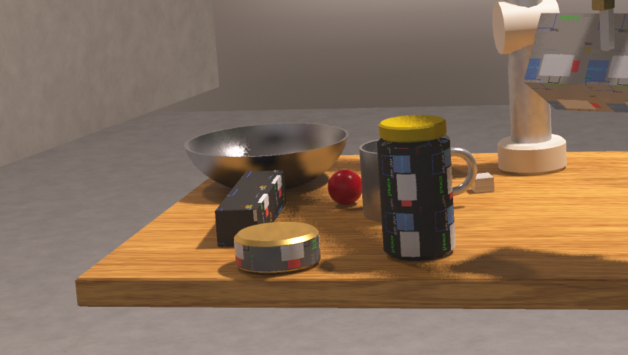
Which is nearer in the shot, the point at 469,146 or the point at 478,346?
the point at 478,346

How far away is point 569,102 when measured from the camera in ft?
6.167

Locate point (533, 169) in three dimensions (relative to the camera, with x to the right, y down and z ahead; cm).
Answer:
(25.6, -0.9, 224.3)

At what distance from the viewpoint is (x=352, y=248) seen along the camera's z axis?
77.73 inches

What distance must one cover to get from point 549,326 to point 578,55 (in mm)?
2357

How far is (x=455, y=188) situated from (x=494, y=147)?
12.846 feet

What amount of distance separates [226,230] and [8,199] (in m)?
3.819

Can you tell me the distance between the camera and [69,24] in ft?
21.479

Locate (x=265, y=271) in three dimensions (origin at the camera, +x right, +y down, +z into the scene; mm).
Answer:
(-48, 92, 1888)

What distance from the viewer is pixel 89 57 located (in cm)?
665.9

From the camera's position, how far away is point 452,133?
6264 mm

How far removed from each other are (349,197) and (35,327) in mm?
2368

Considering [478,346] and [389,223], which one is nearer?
[389,223]

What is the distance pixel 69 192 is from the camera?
5775mm

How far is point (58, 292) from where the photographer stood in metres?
4.675

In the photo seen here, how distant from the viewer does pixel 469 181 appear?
210.7cm

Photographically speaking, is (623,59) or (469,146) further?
(469,146)
